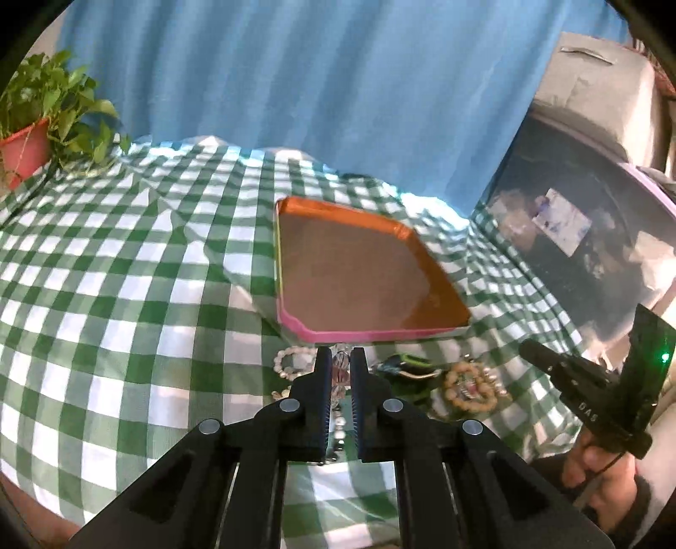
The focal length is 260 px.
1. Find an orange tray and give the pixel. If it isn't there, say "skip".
(372, 336)
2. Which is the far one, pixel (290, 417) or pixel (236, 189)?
Pixel (236, 189) is more distant.
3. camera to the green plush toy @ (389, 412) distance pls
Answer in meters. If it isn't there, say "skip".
skip
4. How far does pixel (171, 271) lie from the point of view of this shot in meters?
I'd say 0.229 meters.
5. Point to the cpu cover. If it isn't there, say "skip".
skip
